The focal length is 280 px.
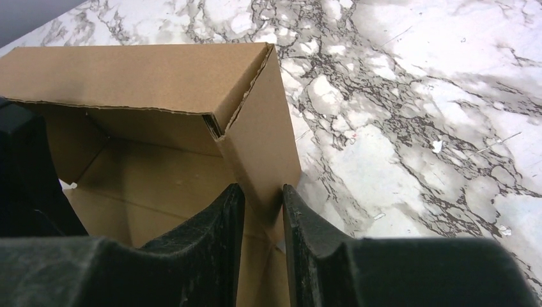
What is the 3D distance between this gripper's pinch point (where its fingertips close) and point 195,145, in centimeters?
7.4

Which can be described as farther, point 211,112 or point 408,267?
point 211,112

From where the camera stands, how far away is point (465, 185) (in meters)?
0.153

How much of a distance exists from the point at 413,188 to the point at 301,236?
11.0 centimetres

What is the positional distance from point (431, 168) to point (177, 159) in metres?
0.167

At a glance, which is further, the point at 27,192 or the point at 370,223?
the point at 370,223

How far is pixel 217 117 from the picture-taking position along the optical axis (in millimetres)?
85

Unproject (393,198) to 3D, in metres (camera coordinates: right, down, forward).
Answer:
(0.070, 0.025, 0.160)

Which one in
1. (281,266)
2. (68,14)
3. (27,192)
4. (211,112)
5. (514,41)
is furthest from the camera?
(68,14)

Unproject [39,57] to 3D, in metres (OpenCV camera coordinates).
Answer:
(-0.128, -0.054, 0.151)

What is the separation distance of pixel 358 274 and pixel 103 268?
1.17 inches

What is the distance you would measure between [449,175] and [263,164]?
0.113 m

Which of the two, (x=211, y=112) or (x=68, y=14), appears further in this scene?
(x=68, y=14)

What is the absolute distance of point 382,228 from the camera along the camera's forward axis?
0.153 m

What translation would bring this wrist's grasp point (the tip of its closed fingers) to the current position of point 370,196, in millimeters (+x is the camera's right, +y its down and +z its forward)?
(63, 6, 14)

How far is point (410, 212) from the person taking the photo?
154mm

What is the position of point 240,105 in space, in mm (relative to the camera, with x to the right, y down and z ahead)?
(-11, -16, 92)

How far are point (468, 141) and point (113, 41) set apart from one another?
1.230 ft

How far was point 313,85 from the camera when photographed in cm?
21.6

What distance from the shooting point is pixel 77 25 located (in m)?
0.378

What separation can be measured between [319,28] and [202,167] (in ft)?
0.526

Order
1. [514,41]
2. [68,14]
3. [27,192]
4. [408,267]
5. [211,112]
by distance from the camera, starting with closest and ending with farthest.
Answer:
1. [408,267]
2. [211,112]
3. [27,192]
4. [514,41]
5. [68,14]

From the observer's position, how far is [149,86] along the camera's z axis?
4.00 inches

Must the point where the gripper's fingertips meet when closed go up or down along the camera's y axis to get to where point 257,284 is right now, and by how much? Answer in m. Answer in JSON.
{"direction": "down", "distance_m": 0.049}

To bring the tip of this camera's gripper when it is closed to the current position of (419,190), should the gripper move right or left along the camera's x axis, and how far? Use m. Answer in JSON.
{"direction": "right", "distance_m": 0.089}

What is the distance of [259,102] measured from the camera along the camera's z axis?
0.102m

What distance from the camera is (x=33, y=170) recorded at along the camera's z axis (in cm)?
12.0
